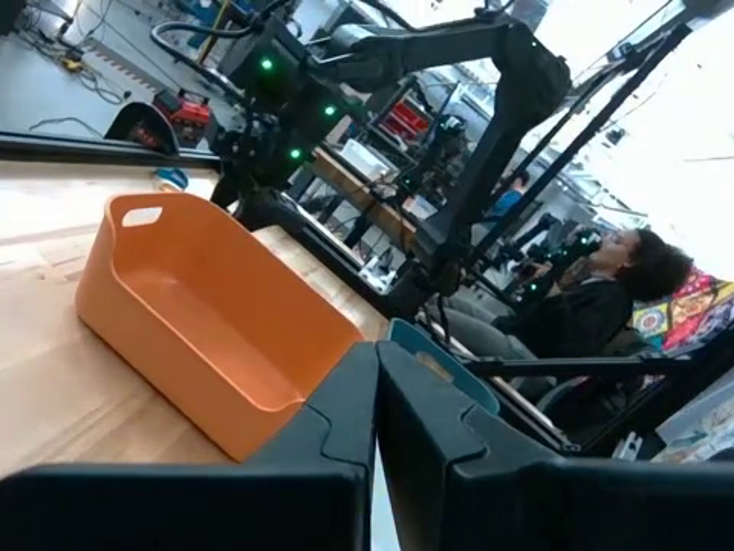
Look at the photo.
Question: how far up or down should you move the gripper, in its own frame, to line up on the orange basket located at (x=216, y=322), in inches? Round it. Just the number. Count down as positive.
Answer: 5

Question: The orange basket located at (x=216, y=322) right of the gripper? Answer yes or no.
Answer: no

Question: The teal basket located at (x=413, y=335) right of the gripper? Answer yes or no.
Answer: yes

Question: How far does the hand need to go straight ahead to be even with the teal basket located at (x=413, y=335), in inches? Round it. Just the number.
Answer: 15

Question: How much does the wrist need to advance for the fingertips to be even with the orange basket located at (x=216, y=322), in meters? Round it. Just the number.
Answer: 0.30

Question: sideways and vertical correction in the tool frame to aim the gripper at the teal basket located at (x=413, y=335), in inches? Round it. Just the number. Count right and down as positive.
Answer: 3, 7

